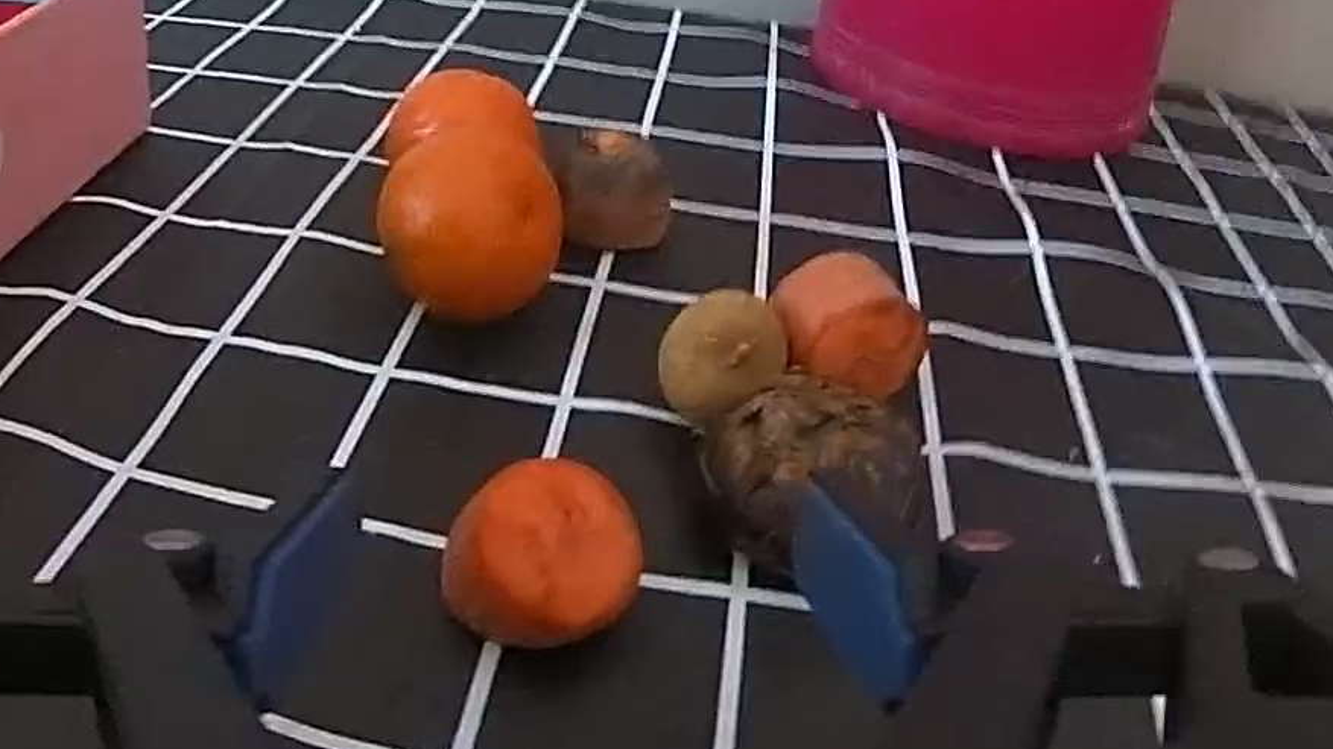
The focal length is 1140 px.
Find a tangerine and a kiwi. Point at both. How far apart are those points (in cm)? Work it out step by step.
Tangerine: at (468, 202), depth ≈ 23.9 cm
Kiwi: at (722, 347), depth ≈ 21.9 cm
Difference across the image ≈ 5.9 cm
Depth difference = 23.9 − 21.9 = 2.0 cm
Straight-line distance = √(difference across the image² + depth difference²) = √(5.9² + 2.0²) = 6.2 cm
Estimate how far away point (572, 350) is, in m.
0.252
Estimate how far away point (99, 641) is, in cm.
7.3
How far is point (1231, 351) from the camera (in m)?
0.265
